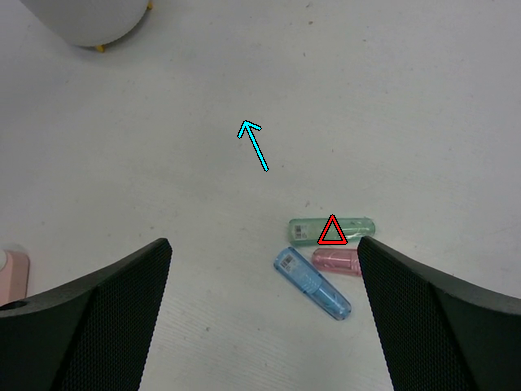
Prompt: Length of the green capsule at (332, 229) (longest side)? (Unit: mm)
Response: 84

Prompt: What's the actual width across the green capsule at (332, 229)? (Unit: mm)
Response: 24

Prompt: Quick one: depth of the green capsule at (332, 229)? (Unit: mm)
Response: 311

